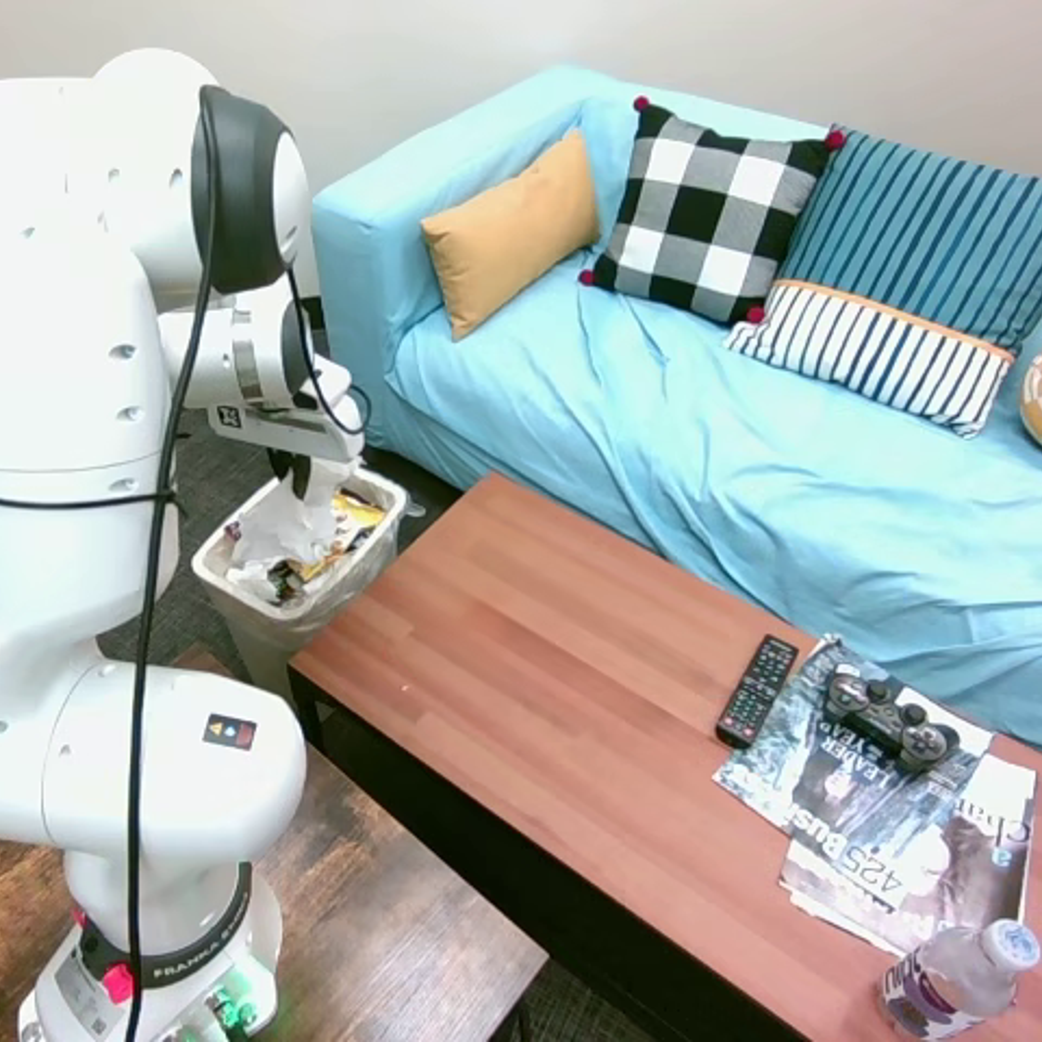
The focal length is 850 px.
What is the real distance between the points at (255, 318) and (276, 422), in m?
0.201
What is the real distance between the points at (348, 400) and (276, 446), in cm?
12.7
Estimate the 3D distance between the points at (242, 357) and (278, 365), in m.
0.036
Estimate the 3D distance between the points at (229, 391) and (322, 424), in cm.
16.7
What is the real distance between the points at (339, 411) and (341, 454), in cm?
5.8
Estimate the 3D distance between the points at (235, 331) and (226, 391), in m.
0.060
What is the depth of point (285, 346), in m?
0.833
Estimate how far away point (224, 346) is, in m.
0.828
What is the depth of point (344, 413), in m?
0.980
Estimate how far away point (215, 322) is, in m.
0.837
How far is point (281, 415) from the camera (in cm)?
101.4
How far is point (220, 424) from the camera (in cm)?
106.5
